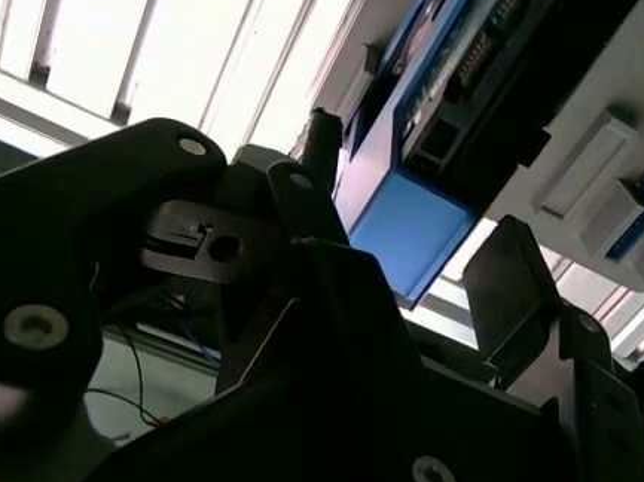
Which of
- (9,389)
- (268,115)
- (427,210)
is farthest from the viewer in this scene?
(268,115)

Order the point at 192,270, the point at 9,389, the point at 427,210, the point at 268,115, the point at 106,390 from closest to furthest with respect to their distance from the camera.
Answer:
the point at 9,389
the point at 192,270
the point at 427,210
the point at 268,115
the point at 106,390

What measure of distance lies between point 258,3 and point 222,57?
2.9 cm

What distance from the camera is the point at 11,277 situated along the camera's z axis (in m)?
0.070

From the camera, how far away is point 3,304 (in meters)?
0.067

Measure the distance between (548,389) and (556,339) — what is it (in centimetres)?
1.3

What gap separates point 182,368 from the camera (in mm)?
1308

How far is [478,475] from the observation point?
2.59 inches

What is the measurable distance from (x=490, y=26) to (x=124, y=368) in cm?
133.9

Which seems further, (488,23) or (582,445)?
(488,23)

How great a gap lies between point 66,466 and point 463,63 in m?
0.095

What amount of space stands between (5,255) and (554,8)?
0.097 metres

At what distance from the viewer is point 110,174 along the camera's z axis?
9.1 centimetres

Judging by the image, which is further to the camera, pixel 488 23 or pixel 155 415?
pixel 155 415

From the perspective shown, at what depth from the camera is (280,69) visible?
0.267 m

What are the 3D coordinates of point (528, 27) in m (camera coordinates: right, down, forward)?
(0.039, -0.040, 0.107)

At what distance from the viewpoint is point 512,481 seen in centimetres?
7.3

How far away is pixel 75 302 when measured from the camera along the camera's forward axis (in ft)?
0.229

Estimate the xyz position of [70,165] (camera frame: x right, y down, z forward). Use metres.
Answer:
(-0.037, -0.011, 0.090)

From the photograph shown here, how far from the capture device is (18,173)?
8.5cm

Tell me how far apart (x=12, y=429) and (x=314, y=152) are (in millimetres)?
83

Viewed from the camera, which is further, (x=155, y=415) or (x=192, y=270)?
(x=155, y=415)

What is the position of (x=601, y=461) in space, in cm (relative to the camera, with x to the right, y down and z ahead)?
(3.7, 2.9, 7.5)
